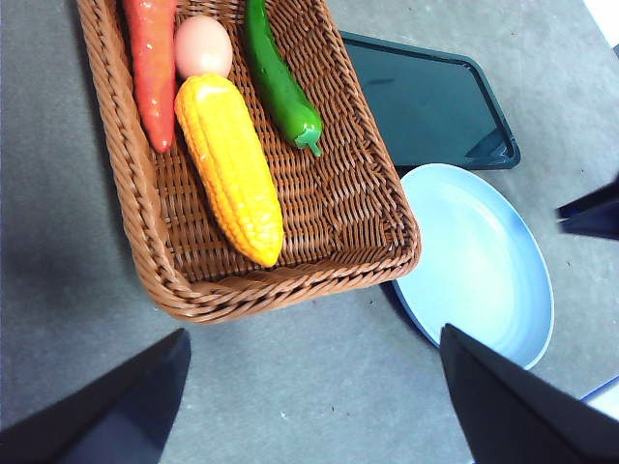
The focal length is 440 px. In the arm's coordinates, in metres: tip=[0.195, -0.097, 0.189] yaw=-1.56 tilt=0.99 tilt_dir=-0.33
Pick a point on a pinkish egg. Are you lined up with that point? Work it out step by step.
Pinkish egg: pixel (202, 46)
Going straight down, the gripper lands at: (185, 425)
Error right in the image ~ -0.038 m (measured in the arm's xy plane; from this camera angle, the point appears right of the landing spot)
Error up in the image ~ 0.243 m
Image right, in the arm's axes = (cos(yaw), sin(yaw)) = (cos(-1.56), sin(-1.56)) = (0.011, -1.000)
Image up, in the arm's axes = (-sin(yaw), cos(yaw)) = (1.000, 0.011)
Move = error right * image right + error up * image up = -0.038 * (0.011, -1.000) + 0.243 * (1.000, 0.011) = (0.243, 0.041) m
New position = tip + move = (0.195, -0.097) + (0.243, 0.041) = (0.438, -0.056) m
Distance to move = sqrt(0.243**2 + 0.041**2) = 0.246 m
Lined up (within 0.02 m)? 0.246 >= 0.02, so no
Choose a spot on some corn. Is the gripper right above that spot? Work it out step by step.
Corn: pixel (229, 165)
Going straight down, the gripper lands at: (185, 425)
Error right in the image ~ -0.008 m (measured in the arm's xy plane; from this camera angle, the point appears right of the landing spot)
Error up in the image ~ 0.144 m
Image right, in the arm's axes = (cos(yaw), sin(yaw)) = (cos(-1.56), sin(-1.56)) = (0.011, -1.000)
Image up, in the arm's axes = (-sin(yaw), cos(yaw)) = (1.000, 0.011)
Move = error right * image right + error up * image up = -0.008 * (0.011, -1.000) + 0.144 * (1.000, 0.011) = (0.144, 0.010) m
New position = tip + move = (0.195, -0.097) + (0.144, 0.010) = (0.339, -0.087) m
Distance to move = sqrt(0.144**2 + 0.010**2) = 0.144 m
Lined up (within 0.02 m)? 0.144 >= 0.02, so no
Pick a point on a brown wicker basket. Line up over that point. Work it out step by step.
Brown wicker basket: pixel (289, 289)
Going straight down, the gripper lands at: (185, 425)
Error right in the image ~ 0.033 m
Error up in the image ~ 0.064 m
Image right, in the arm's axes = (cos(yaw), sin(yaw)) = (cos(-1.56), sin(-1.56)) = (0.011, -1.000)
Image up, in the arm's axes = (-sin(yaw), cos(yaw)) = (1.000, 0.011)
Move = error right * image right + error up * image up = 0.033 * (0.011, -1.000) + 0.064 * (1.000, 0.011) = (0.064, -0.032) m
New position = tip + move = (0.195, -0.097) + (0.064, -0.032) = (0.259, -0.129) m
Distance to move = sqrt(0.064**2 + (-0.032)**2) = 0.072 m
Lined up before moving (within 0.02 m)? 0.072 >= 0.02, so no
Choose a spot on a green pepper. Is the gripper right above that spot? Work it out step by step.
Green pepper: pixel (275, 83)
Going straight down, the gripper lands at: (185, 425)
Error right in the image ~ 0.023 m
Error up in the image ~ 0.251 m
Image right, in the arm's axes = (cos(yaw), sin(yaw)) = (cos(-1.56), sin(-1.56)) = (0.011, -1.000)
Image up, in the arm's axes = (-sin(yaw), cos(yaw)) = (1.000, 0.011)
Move = error right * image right + error up * image up = 0.023 * (0.011, -1.000) + 0.251 * (1.000, 0.011) = (0.251, -0.020) m
New position = tip + move = (0.195, -0.097) + (0.251, -0.020) = (0.446, -0.117) m
Distance to move = sqrt(0.251**2 + (-0.020)**2) = 0.252 m
Lined up (within 0.02 m)? 0.252 >= 0.02, so no
